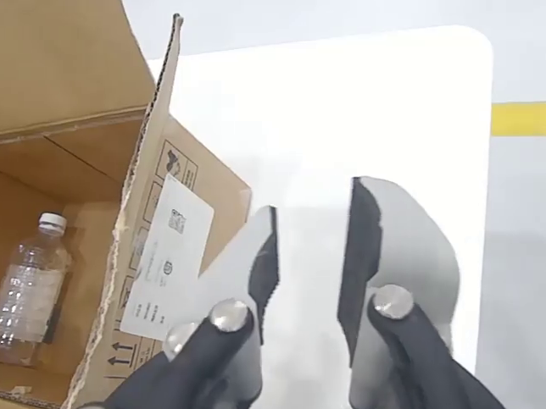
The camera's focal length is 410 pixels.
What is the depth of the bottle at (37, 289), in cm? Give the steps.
True size ~ 6.9 cm
Endpoints: (4, 278), (58, 296)
Size in the image = sqrt((58 - 4)**2 + (296 - 278)**2) = 57 px
Depth = focal length * true size / size in the image = 410 * 6.9 / 57 = 49.6 cm
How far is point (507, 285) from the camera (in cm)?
88.0
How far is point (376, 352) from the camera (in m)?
0.082
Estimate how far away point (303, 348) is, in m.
0.383
